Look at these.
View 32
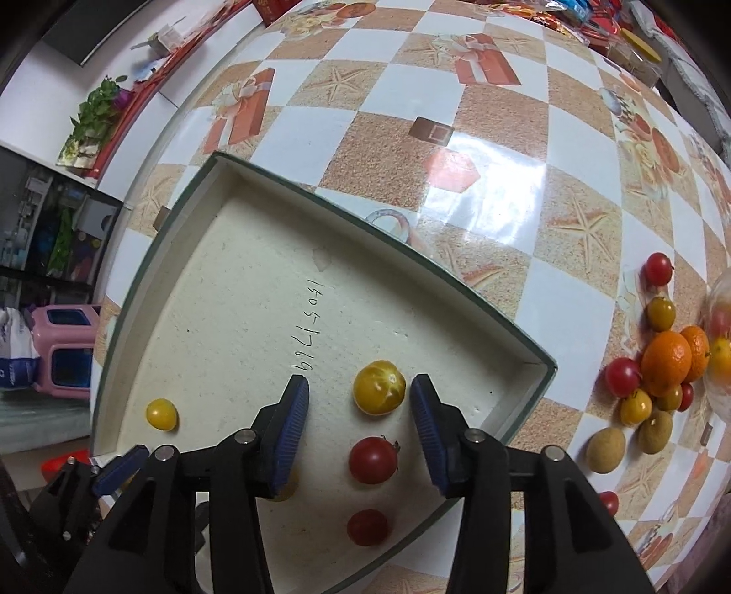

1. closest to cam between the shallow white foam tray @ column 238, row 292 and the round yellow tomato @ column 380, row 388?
The round yellow tomato
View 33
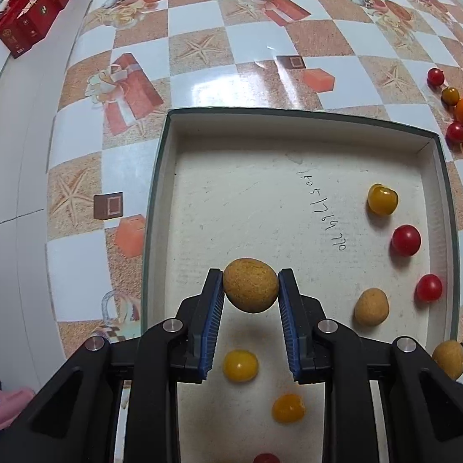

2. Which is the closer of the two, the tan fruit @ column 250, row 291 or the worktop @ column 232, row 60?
The tan fruit
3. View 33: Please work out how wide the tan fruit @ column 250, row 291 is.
About 2.4 cm
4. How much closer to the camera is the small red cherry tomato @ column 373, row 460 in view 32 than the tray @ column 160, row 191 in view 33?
4.7 cm
